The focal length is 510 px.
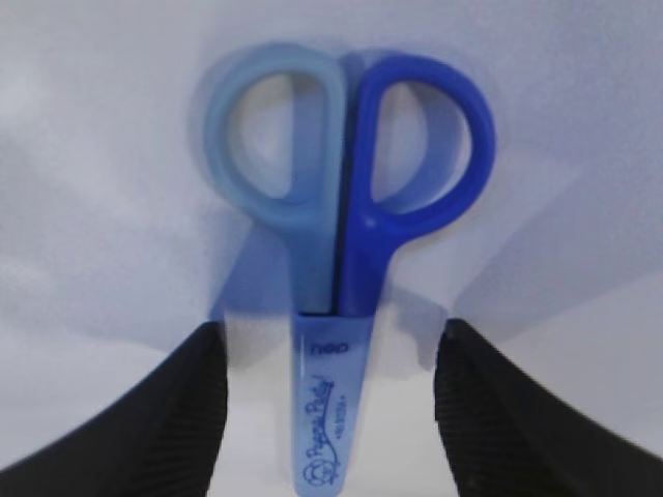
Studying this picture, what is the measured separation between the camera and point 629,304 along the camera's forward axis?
4.72 inches

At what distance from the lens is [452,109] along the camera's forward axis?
3.72 inches

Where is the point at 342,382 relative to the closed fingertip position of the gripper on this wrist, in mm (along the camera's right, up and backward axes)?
(3, -11, 2)

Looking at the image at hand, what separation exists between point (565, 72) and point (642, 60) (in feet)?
0.045

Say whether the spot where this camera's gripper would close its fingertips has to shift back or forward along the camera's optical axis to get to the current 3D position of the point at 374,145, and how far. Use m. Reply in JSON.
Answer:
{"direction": "back", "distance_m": 0.028}

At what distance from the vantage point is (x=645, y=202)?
0.348ft

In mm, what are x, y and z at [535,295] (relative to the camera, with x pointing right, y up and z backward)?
(46, -15, -118)

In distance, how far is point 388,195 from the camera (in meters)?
0.103

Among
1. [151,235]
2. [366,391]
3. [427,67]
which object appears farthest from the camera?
[366,391]

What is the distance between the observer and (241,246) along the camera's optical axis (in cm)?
10.9

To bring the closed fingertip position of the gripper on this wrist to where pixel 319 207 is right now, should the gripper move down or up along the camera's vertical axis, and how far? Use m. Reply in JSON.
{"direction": "up", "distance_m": 0.030}

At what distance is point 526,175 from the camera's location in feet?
0.337

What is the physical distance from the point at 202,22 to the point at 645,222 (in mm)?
97

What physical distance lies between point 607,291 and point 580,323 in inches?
0.40

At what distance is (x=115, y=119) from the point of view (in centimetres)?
9.5

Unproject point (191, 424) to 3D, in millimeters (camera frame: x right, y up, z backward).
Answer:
(-25, -35, -91)

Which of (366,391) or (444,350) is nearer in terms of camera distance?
(444,350)

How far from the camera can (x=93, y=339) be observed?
121 millimetres

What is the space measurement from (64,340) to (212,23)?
82 millimetres

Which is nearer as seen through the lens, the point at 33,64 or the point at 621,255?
the point at 33,64

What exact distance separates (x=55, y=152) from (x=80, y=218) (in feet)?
0.048

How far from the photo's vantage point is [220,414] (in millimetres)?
110

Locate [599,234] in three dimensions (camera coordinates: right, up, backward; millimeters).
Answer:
(57, -1, -110)

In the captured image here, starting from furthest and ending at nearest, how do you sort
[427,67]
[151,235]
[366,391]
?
[366,391] → [151,235] → [427,67]

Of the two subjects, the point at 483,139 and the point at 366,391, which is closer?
the point at 483,139

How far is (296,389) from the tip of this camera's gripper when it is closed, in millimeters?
15
